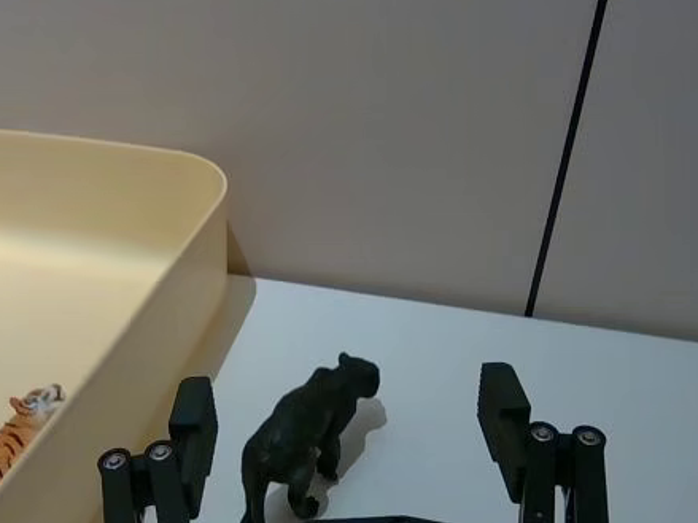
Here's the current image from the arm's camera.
How far does the camera sit from the spot at pixel column 428, row 158 in centimetres? Reply in plain English.
=> 36.5 centimeters, roughly.
Which is the closer of the two, the spot at pixel column 520, row 216 or the black toy at column 296, row 445? Reply in plain English.
=> Should be the black toy at column 296, row 445.
For this image, determine the depth of the spot at pixel column 632, row 108. Use centimetres. Reply in plain English.
=> 32.9 centimeters, roughly.
distance from camera to the spot at pixel column 479, row 56 in centimetres? Reply in plain English.
=> Depth: 33.0 centimeters.
How far away does the spot at pixel column 51, row 177 sit from the point where this was shot in centimetres? Reply in plain English.
=> 40.3 centimeters or so.
How much distance separates the camera from the spot at pixel column 286, row 423 in centimetres? Reply in plain English.
=> Looks like 24.8 centimeters.
how about the spot at pixel column 91, row 21, is it farther than 20 centimeters from the camera
Yes or no?
=> yes
Not the pixel distance, the real one: how far is the spot at pixel column 91, row 21 from the black toy at column 296, row 445 in centimetres? Reply in plain English.
=> Estimated: 27.6 centimeters.
